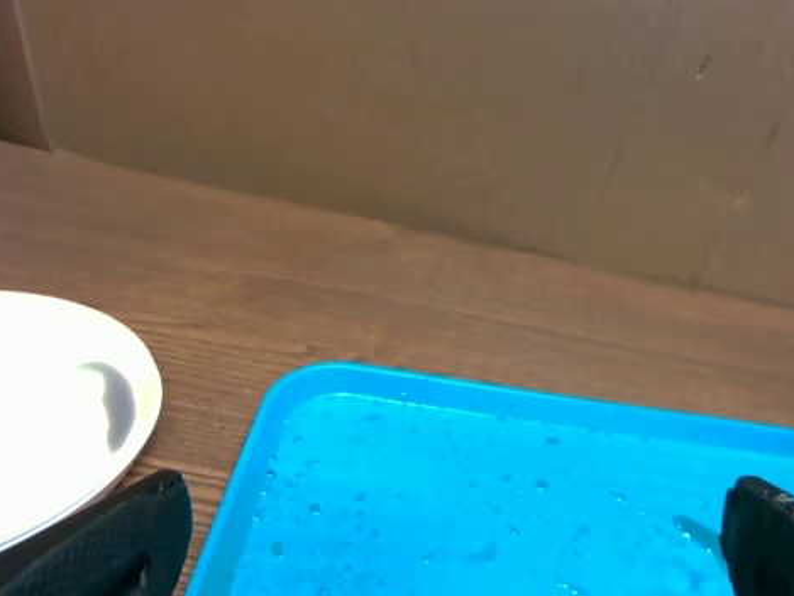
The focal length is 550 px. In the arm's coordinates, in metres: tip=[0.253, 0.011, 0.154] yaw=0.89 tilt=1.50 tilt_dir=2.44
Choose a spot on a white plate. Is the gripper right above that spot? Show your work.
White plate: pixel (36, 373)
Where the gripper would land: below the image
Gap right in the image ≈ -0.207 m
Gap up in the image ≈ 0.181 m
Image right, in the arm's axes = (cos(yaw), sin(yaw)) = (cos(0.89), sin(0.89)) = (0.629, 0.777)
Image up, in the arm's axes = (-sin(yaw), cos(yaw)) = (-0.777, 0.629)
Move = gap right × image right + gap up × image up = -0.207 × (0.629, 0.777) + 0.181 × (-0.777, 0.629) = (-0.271, -0.047) m
New position = tip + move = (0.253, 0.011) + (-0.271, -0.047) = (-0.018, -0.036) m
Length of the move = √((-0.271)² + (-0.047)²) = 0.275 m
Lined up (within 0.02 m)? 0.275 ≥ 0.02, so no
